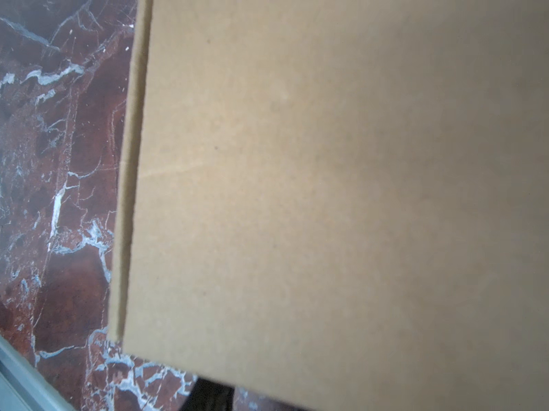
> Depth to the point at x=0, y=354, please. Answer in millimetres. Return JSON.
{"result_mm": 187}
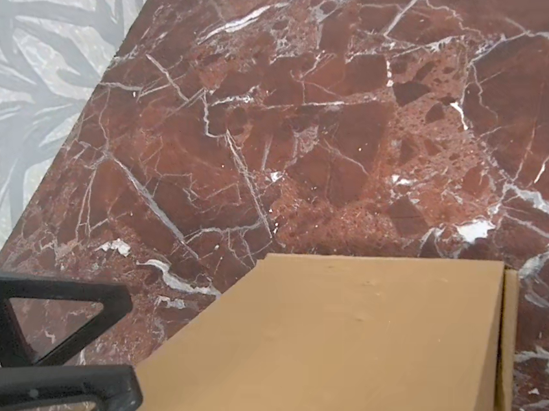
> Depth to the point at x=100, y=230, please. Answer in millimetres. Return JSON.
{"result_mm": 486}
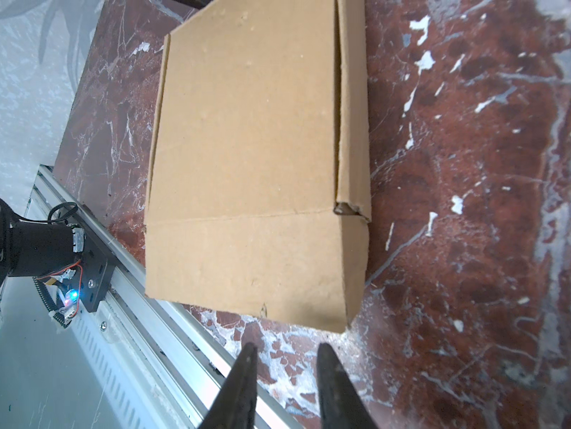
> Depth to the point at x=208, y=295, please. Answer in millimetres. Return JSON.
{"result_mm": 141}
